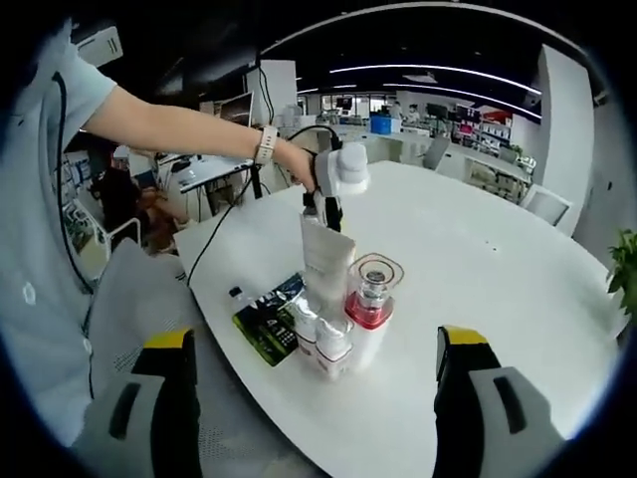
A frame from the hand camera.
1. Compared with the spot at pixel <350, 368>, is the upright white tube at <326, 257> closer to the camera? True or false?
True.
2. Can you estimate how far the upright white tube at <326, 257> is from the spot at pixel <350, 368>? No need to be exact.
They're about 0.15 metres apart.
3. Roughly how far is the spot at pixel <305, 120> from the spot at pixel <147, 215> in the actual scene? No need to be exact.
It comes to 2.99 metres.
4. Give me the depth of the spot at pixel <147, 215>. No need to be exact.
Its depth is about 1.19 metres.
5. Roughly how much farther back than the spot at pixel <258, 242> is the spot at pixel <305, 120>? No need to be exact.
It's 2.77 metres deeper.
6. Is the spot at pixel <338, 241> more remote from the camera than the spot at pixel <443, 146>? True or false?
False.
